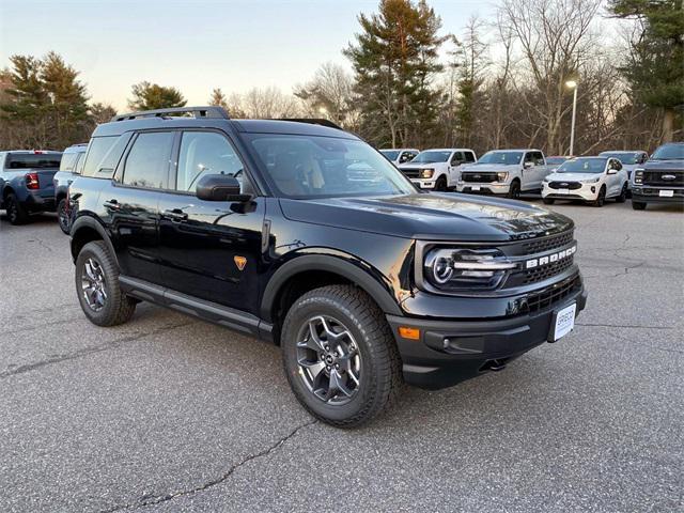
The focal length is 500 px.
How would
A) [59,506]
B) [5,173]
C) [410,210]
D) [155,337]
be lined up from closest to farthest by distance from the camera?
[59,506], [410,210], [155,337], [5,173]

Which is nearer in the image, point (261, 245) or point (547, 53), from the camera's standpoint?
point (261, 245)

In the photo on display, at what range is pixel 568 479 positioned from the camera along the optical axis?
244cm

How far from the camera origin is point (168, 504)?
2.27 m

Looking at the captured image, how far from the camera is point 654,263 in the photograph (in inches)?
297

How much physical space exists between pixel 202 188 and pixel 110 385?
1569 millimetres

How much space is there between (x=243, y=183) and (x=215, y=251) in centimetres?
50

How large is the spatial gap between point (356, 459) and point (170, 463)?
3.13ft

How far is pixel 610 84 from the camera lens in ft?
115

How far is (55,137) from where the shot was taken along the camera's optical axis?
46.4 metres

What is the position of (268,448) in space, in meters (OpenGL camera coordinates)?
(-0.40, -1.04, -2.73)

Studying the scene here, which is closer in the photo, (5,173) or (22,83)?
(5,173)

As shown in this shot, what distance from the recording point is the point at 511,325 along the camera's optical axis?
2523 millimetres

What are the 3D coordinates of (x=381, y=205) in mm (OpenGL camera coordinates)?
(238, 309, -3066)

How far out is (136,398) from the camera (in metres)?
3.30

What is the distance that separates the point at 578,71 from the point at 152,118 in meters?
35.4

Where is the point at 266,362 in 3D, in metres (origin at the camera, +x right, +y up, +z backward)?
(-0.58, -0.82, -3.88)

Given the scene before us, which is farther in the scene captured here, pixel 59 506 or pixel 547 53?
pixel 547 53

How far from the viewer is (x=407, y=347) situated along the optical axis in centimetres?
253

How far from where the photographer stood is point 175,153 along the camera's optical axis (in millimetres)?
3889

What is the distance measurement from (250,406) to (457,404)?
1.32 metres

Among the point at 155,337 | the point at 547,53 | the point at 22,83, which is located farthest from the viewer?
the point at 22,83

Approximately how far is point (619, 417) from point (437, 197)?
1.87 m
